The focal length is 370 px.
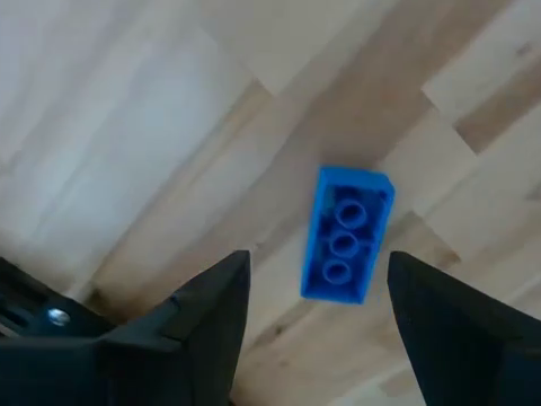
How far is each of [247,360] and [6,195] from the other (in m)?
0.17

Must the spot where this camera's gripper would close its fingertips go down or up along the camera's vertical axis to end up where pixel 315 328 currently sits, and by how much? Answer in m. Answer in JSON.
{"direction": "down", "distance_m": 0.056}

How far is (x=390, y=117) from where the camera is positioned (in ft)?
0.55

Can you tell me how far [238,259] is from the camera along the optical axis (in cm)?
9.6

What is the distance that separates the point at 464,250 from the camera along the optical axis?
0.630 feet

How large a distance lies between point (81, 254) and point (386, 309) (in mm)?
176

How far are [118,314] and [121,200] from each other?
7.6 centimetres

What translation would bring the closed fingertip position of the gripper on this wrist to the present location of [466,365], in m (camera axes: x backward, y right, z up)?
(0.041, 0.021, -0.011)

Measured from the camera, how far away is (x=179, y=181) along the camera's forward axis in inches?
7.32

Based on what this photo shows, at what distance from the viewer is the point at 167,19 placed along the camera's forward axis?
0.512 ft

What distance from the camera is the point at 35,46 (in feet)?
0.54

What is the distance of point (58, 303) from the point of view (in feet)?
0.64

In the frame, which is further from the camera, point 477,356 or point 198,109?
point 198,109

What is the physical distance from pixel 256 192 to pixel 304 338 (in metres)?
0.10

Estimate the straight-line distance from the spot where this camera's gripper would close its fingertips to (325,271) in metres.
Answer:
0.07

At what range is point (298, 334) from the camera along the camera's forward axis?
222 millimetres

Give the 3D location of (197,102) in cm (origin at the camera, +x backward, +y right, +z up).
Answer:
(-17.0, -3.3, 4.6)

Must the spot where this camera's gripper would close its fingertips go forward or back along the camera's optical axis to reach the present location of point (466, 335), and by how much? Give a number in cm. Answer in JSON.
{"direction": "back", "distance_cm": 4.1}

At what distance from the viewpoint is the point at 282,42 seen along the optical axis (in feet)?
0.51

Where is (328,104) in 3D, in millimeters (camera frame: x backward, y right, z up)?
(-166, 27, 45)

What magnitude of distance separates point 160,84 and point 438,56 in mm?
123

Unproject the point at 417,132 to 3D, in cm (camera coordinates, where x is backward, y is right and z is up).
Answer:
(-16.8, 6.9, 3.3)

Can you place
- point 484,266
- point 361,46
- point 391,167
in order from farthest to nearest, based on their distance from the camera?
point 484,266
point 391,167
point 361,46

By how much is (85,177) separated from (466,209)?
0.639 feet

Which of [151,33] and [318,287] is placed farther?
[318,287]

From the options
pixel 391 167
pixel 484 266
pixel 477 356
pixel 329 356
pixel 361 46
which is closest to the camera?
pixel 477 356
